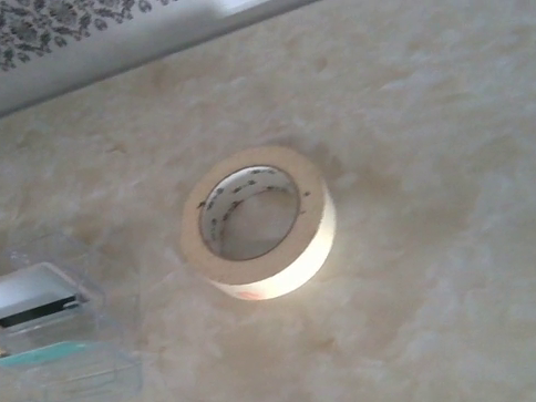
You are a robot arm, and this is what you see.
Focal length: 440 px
Input: Planning a pinch grasp on the tape roll located at (256, 171): how wide is it in cm? Digits only.
Output: 11.4
Input: Could you estimate how far the tape roll located at (256, 171) is from the camera in cm? Digits only.
Output: 34.2
